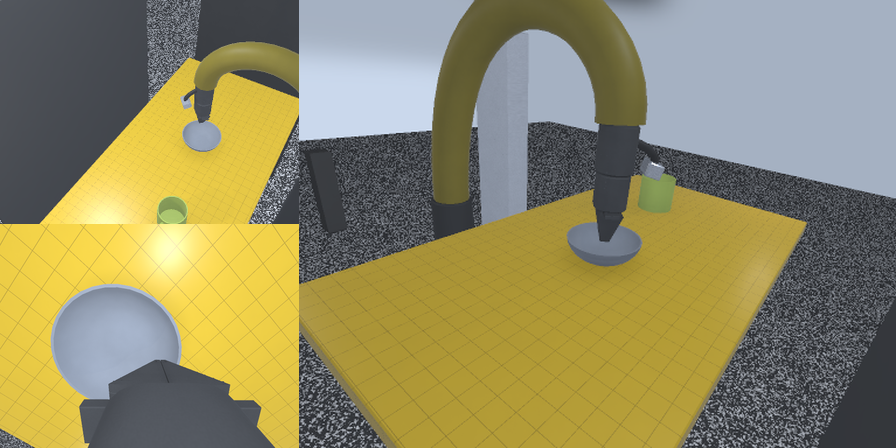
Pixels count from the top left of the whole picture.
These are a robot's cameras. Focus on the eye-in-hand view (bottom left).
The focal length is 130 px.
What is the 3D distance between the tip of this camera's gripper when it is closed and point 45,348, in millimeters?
166

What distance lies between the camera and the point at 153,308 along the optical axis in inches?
5.68

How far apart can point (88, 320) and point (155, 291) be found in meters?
0.090

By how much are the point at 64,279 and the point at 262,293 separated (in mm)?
248

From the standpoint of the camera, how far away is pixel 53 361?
187 mm

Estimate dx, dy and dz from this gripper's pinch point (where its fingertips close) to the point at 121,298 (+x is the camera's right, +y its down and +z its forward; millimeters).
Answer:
(-41, -73, 19)

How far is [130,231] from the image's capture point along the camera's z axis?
0.478ft

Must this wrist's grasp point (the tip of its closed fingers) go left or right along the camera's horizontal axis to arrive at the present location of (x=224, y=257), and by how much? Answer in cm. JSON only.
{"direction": "right", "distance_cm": 7.9}

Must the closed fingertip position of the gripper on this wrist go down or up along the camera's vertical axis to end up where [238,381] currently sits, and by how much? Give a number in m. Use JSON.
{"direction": "down", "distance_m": 0.039}

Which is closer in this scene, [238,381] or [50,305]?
[50,305]

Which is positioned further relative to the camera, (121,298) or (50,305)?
(50,305)

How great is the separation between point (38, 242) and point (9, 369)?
0.592ft

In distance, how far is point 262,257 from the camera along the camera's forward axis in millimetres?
154

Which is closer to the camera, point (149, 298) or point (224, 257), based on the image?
point (149, 298)

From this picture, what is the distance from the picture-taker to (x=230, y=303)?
6.60 inches

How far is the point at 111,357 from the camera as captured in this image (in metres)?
0.182

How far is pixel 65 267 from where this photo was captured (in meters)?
0.155

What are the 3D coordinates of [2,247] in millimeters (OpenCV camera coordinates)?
(-169, -102, 149)

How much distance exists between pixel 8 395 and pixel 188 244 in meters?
0.334

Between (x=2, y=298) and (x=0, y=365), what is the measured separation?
0.323 feet

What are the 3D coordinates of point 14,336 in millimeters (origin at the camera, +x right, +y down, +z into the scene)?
(-185, 0, 177)

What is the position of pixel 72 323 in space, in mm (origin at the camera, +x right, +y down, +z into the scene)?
(-88, -15, 148)

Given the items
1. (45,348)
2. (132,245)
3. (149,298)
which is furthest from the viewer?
(45,348)

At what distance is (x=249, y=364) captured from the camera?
0.627 feet

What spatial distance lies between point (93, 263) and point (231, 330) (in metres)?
0.197

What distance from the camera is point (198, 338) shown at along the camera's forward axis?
0.180 m

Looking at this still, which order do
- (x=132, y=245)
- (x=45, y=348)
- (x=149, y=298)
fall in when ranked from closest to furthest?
(x=149, y=298) → (x=132, y=245) → (x=45, y=348)
